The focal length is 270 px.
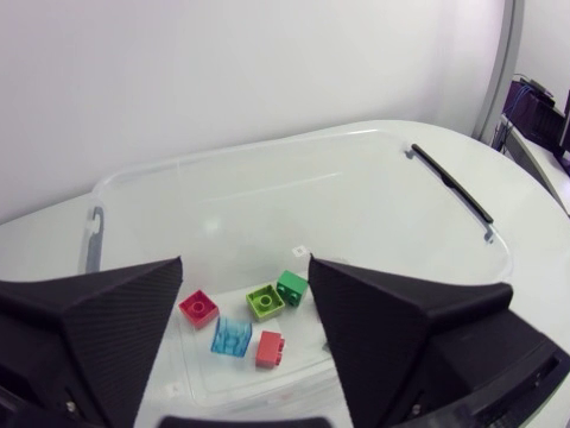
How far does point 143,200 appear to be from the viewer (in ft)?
0.634

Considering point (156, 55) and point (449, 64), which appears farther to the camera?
point (449, 64)

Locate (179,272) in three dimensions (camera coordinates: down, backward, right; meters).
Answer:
(0.024, -0.100, -0.041)

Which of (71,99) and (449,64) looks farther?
(449,64)

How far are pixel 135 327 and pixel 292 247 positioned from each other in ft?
0.805

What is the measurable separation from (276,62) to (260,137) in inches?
6.43

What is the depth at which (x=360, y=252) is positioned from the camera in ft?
1.153

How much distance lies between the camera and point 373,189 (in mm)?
285

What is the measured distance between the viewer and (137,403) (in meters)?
0.061

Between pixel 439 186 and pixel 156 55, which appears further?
pixel 156 55

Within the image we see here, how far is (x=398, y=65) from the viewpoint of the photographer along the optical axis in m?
0.620

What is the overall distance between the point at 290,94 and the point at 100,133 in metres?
0.377

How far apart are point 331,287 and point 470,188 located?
1.908 ft

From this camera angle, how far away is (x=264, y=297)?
28.7 cm

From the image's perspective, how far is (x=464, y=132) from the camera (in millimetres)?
1155

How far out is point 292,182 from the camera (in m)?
0.243

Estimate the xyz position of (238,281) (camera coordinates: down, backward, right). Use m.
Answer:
(0.080, -0.309, -0.054)
